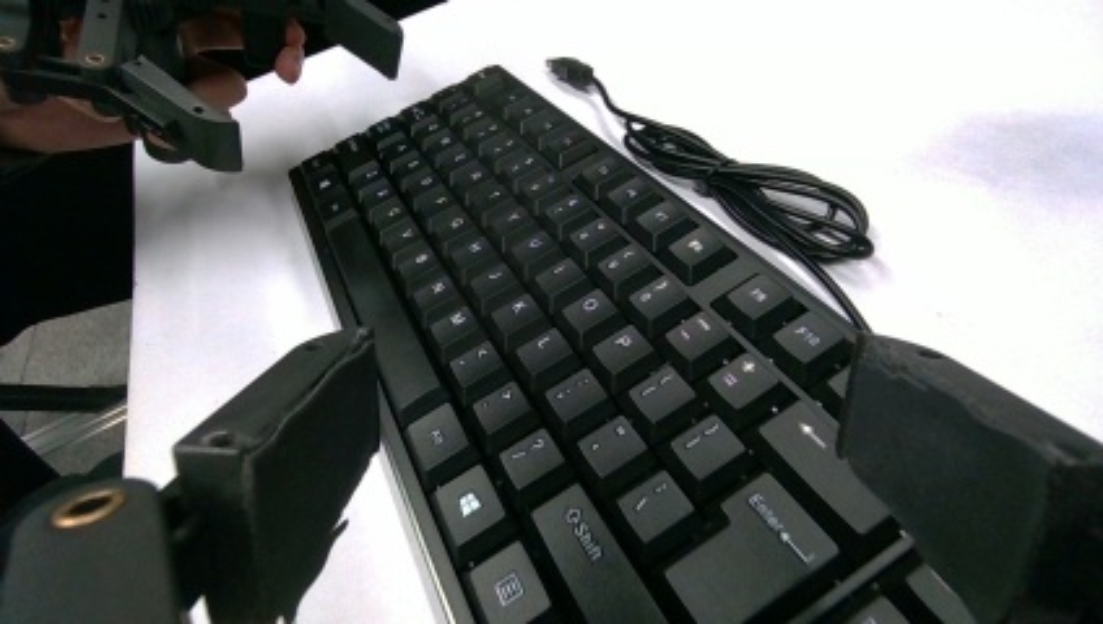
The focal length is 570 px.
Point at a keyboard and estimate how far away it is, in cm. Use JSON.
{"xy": [615, 360], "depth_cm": 16.2}
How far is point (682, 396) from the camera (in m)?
0.149
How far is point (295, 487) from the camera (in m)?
0.066
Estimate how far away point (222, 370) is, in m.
0.226
